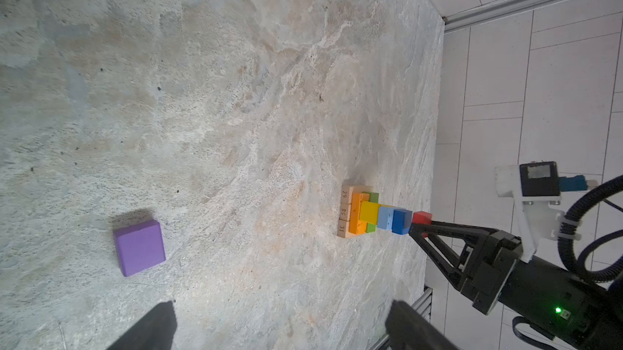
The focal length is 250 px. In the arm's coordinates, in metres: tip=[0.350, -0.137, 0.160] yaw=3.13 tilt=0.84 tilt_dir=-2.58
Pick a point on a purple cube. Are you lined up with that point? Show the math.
Purple cube: at (138, 240)
Going straight down, the gripper lands at: (158, 236)
Error right in the picture ≈ -0.014 m
Error up in the picture ≈ 0.000 m
Picture right, in the arm's axes = (cos(yaw), sin(yaw)) = (cos(3.13), sin(3.13)) = (-1.000, 0.012)
Picture up, in the arm's axes = (-sin(yaw), cos(yaw)) = (-0.012, -1.000)
Move = error right × picture right + error up × picture up = -0.014 × (-1.000, 0.012) + 0.000 × (-0.012, -1.000) = (0.014, 0.000) m
Target = tip + move = (0.350, -0.137) + (0.014, 0.000) = (0.364, -0.137) m
Distance to move = √(0.014² + 0.000²) = 0.014 m
Lined up (within 0.02 m)? 0.014 < 0.02, so yes
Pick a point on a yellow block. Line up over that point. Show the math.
Yellow block: at (369, 208)
Going straight down, the gripper lands at: (158, 236)
Error right in the picture ≈ 0.279 m
Error up in the picture ≈ -0.013 m (measured in the arm's xy plane; from this camera angle, the point appears above the landing spot)
Picture right, in the arm's axes = (cos(yaw), sin(yaw)) = (cos(3.13), sin(3.13)) = (-1.000, 0.012)
Picture up, in the arm's axes = (-sin(yaw), cos(yaw)) = (-0.012, -1.000)
Move = error right × picture right + error up × picture up = 0.279 × (-1.000, 0.012) + (-0.013) × (-0.012, -1.000) = (-0.279, 0.016) m
Target = tip + move = (0.350, -0.137) + (-0.279, 0.016) = (0.071, -0.121) m
Distance to move = √((-0.279)² + 0.016²) = 0.279 m
Lined up before moving (within 0.02 m)? 0.279 ≥ 0.02, so no
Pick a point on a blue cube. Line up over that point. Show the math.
Blue cube: at (401, 216)
Going straight down, the gripper lands at: (158, 236)
Error right in the picture ≈ 0.290 m
Error up in the picture ≈ -0.019 m (measured in the arm's xy plane; from this camera angle, the point appears above the landing spot)
Picture right, in the arm's axes = (cos(yaw), sin(yaw)) = (cos(3.13), sin(3.13)) = (-1.000, 0.012)
Picture up, in the arm's axes = (-sin(yaw), cos(yaw)) = (-0.012, -1.000)
Move = error right × picture right + error up × picture up = 0.290 × (-1.000, 0.012) + (-0.019) × (-0.012, -1.000) = (-0.290, 0.022) m
Target = tip + move = (0.350, -0.137) + (-0.290, 0.022) = (0.060, -0.115) m
Distance to move = √((-0.290)² + 0.022²) = 0.291 m
Lined up before moving (within 0.02 m)? 0.291 ≥ 0.02, so no
